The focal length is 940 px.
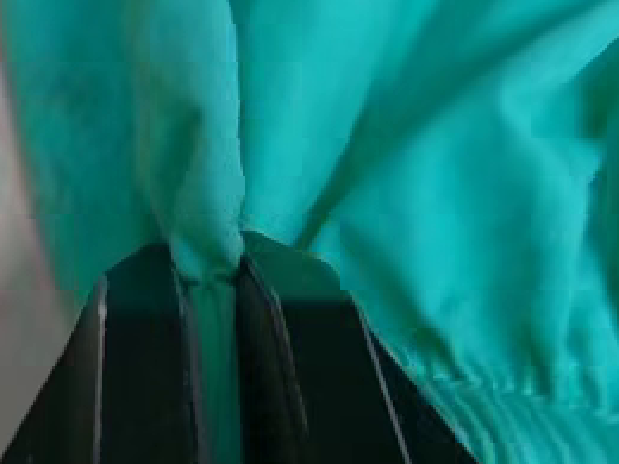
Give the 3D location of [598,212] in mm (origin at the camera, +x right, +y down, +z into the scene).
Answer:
(35, -3, 123)

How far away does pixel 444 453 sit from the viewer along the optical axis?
0.07 m

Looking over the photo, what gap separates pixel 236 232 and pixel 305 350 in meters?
0.02

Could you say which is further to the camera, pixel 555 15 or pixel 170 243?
pixel 555 15

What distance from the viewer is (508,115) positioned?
0.379ft

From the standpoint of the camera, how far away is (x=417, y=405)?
0.240 ft

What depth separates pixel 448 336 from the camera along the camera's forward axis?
0.356ft

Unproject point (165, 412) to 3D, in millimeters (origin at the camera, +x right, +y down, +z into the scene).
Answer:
(-10, 13, 66)

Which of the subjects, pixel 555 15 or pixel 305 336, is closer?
pixel 305 336

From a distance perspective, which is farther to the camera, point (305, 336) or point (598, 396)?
point (598, 396)

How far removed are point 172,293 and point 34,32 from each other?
0.137 feet

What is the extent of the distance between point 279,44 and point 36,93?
0.092ft

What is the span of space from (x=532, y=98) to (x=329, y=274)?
4.7 cm

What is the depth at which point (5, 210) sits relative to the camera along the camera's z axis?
0.10 meters

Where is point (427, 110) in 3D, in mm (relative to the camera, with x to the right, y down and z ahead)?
(14, -15, 116)

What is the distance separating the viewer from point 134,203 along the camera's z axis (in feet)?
0.32

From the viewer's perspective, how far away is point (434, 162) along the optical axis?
0.11m

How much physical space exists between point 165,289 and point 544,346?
53mm

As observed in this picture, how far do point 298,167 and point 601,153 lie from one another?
0.138 feet

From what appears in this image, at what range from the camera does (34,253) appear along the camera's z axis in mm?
103

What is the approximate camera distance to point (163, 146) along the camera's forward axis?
92 mm
